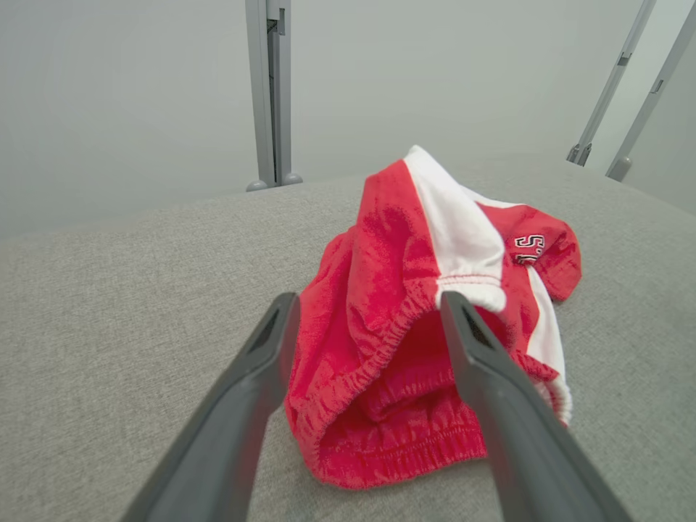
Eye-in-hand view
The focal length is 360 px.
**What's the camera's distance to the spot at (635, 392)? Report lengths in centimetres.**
Roughly 20 centimetres from the viewpoint.

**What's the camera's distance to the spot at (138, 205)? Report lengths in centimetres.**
Roughly 59 centimetres from the viewpoint.

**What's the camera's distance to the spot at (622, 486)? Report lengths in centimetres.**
Roughly 15 centimetres from the viewpoint.

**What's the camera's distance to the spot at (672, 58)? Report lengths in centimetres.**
Roughly 86 centimetres from the viewpoint.

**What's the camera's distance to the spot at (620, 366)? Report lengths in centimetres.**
Roughly 21 centimetres from the viewpoint.

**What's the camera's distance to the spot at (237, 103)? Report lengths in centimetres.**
Roughly 59 centimetres from the viewpoint.

